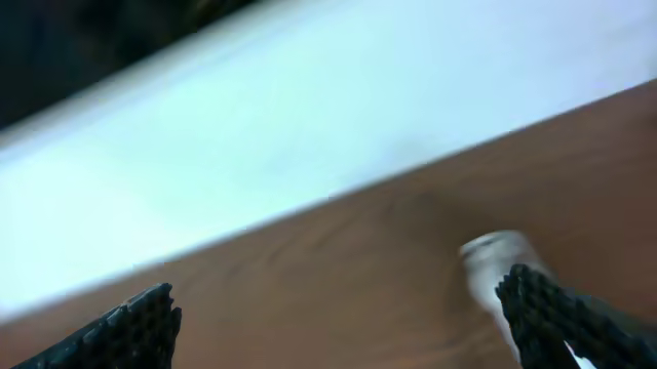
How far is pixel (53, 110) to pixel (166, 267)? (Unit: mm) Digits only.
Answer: 402
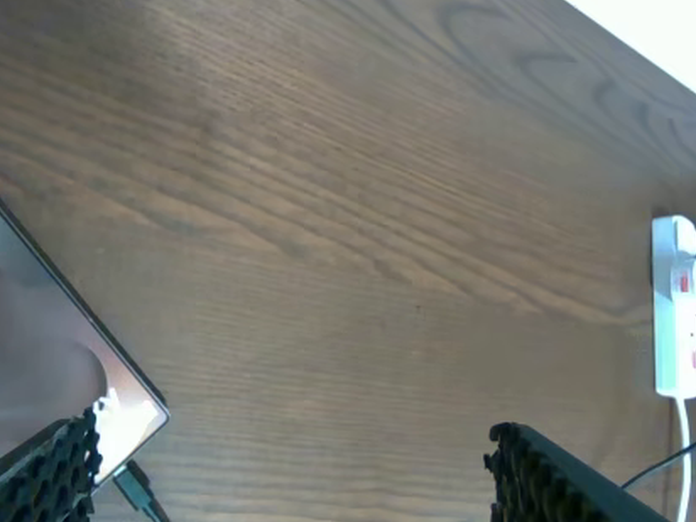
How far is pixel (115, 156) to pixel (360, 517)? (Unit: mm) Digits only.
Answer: 295
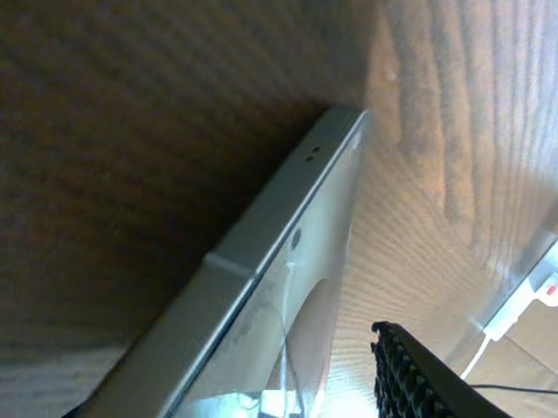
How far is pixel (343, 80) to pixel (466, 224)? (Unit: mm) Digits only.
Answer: 163
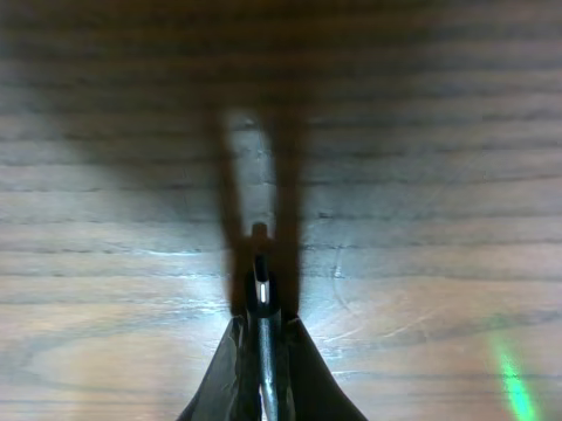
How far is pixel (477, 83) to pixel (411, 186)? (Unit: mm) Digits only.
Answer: 19
